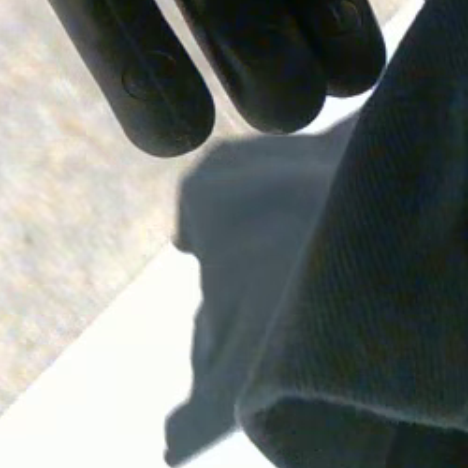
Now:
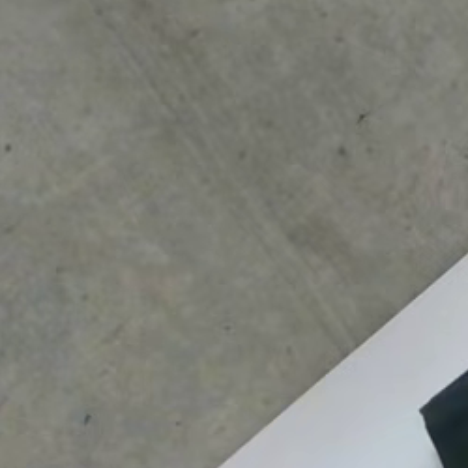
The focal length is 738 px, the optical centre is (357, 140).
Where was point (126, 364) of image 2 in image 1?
[55, 189]
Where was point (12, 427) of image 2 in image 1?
out of view
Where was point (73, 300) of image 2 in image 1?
out of view
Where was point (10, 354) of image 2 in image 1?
out of view
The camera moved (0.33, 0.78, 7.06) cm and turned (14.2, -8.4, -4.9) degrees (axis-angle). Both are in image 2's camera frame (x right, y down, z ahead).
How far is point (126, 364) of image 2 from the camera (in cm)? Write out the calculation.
In image 1: (55, 189)
Lens distortion: small
Without the rotation = (55, 189) rotated by (-14.2, 8.4, 4.9) degrees = (154, 351)
Disparity in x = 154 − 126 = 28 px
Pixels from centre = 154 − 357 = -203 px
Depth = (focal length × move right − pixels from centre × move ahead) / disparity = (738 × 0.33 − (-203) × 7.06) / 28 = (243.54 − (-1433.18)) / 28 = 1676.72 / 28 = 59.9 cm
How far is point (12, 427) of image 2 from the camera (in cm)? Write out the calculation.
In image 1: out of view, so can't triangulate
Depth by eye ≈ 57.1 cm
